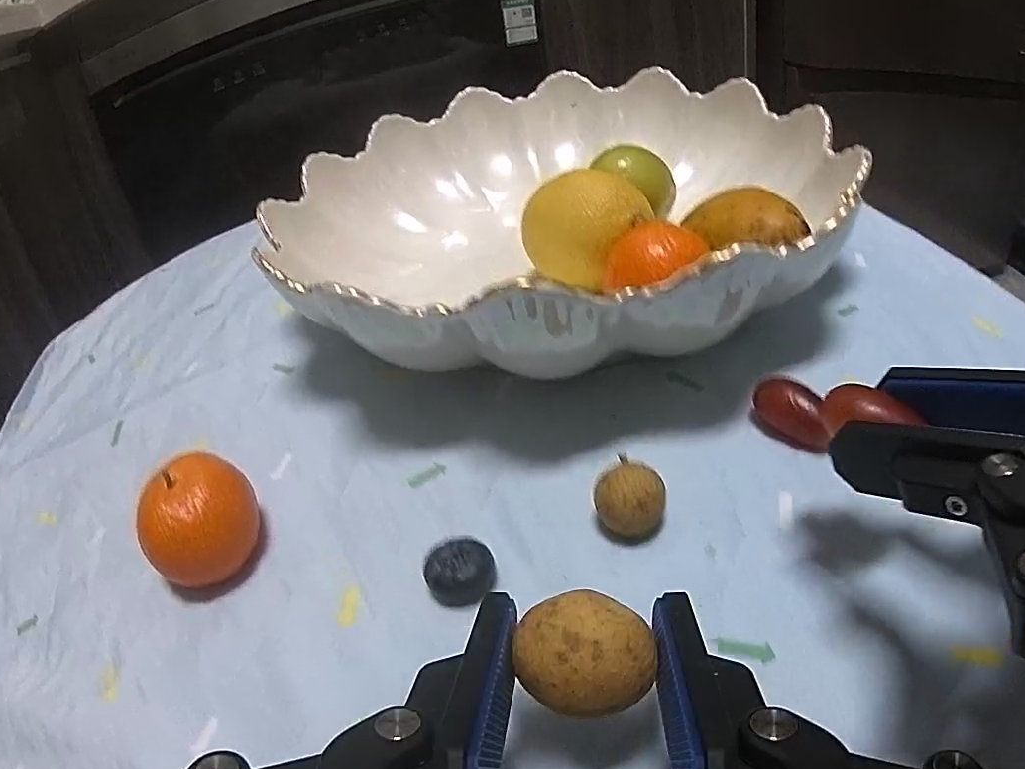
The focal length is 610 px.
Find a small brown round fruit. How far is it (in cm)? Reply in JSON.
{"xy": [582, 652], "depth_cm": 10.1}
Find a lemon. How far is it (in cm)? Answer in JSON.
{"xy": [577, 213], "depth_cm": 23.0}
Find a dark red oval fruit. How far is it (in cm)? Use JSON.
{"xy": [852, 402], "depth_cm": 13.9}
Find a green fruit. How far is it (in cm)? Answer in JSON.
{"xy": [637, 164], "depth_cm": 27.1}
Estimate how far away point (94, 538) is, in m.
0.197
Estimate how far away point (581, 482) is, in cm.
20.2
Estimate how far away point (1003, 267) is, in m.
1.146
